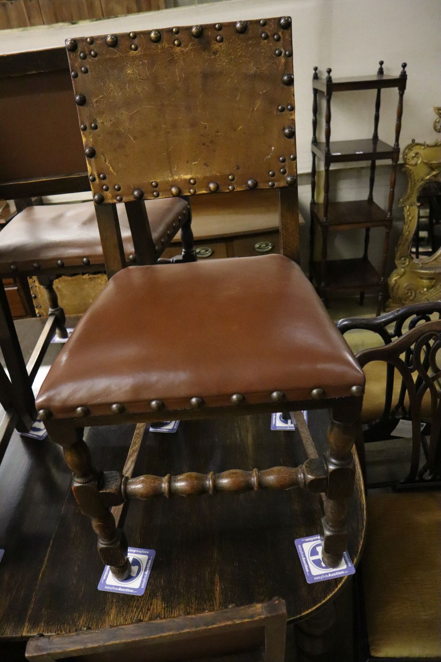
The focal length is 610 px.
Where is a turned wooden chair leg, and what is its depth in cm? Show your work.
Pixel: (339, 479)
Edge pixels: (331, 566), (347, 402)
Size in the image = sqrt((347 - 331)**2 + (566 - 402)**2) = 165 px
True size ~ 27.4 cm
Distance from the camera = focal length * true size / size in the image = 610 * 27.4 / 165 = 101.3 cm
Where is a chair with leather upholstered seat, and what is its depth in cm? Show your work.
Pixel: (199, 302)
Edge pixels: (184, 28), (211, 493)
Size in the image = sqrt((211 - 184)**2 + (493 - 28)**2) = 466 px
True size ~ 82.3 cm
Distance from the camera = focal length * true size / size in the image = 610 * 82.3 / 466 = 107.7 cm
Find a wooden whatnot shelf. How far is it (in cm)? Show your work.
Pixel: (353, 209)
Edge pixels: (345, 292), (361, 76)
Size in the image = sqrt((361 - 345)**2 + (292 - 76)**2) = 217 px
True size ~ 96.3 cm
Distance from the camera = focal length * true size / size in the image = 610 * 96.3 / 217 = 270.7 cm
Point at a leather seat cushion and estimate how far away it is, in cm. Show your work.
Pixel: (201, 340)
Edge pixels: (58, 355), (333, 326)
Size in the image = sqrt((333 - 58)**2 + (355 - 326)**2) = 277 px
True size ~ 43.8 cm
Distance from the camera = focal length * true size / size in the image = 610 * 43.8 / 277 = 96.5 cm
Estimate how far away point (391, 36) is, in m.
2.558
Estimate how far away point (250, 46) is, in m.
1.139
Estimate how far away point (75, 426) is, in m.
0.960
